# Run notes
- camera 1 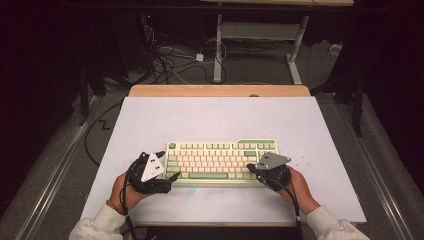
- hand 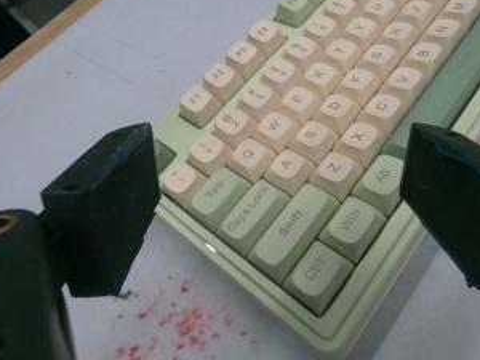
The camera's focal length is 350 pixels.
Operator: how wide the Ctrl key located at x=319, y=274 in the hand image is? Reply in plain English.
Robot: I'd say 0.016 m.
